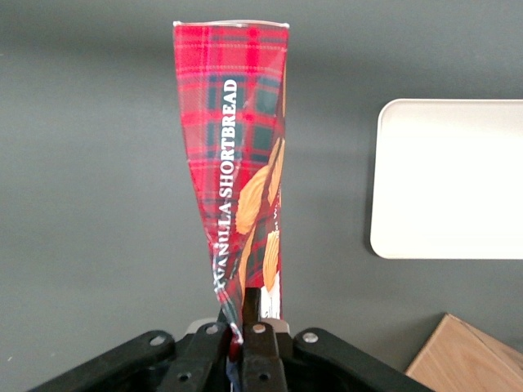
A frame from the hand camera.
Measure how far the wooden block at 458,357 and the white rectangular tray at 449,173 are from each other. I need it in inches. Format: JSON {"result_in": 11.8}
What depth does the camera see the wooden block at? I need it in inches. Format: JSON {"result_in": 20.1}
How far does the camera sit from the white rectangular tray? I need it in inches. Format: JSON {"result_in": 20.6}
